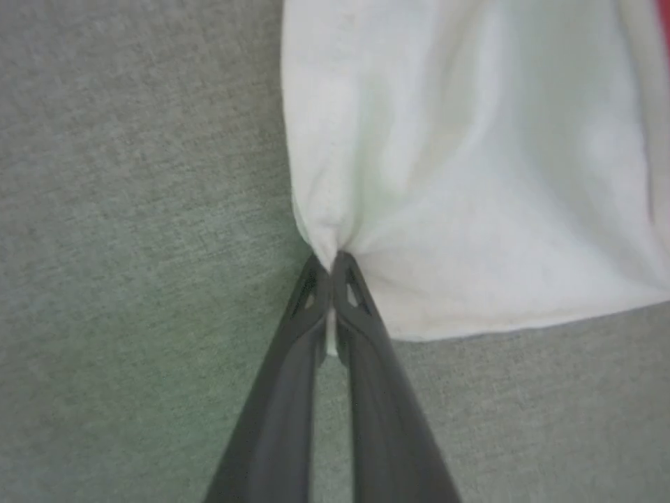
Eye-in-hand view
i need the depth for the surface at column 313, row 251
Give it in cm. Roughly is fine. About 9 cm
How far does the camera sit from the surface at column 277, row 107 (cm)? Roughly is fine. About 8 cm
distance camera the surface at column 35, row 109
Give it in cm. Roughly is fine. About 7 cm
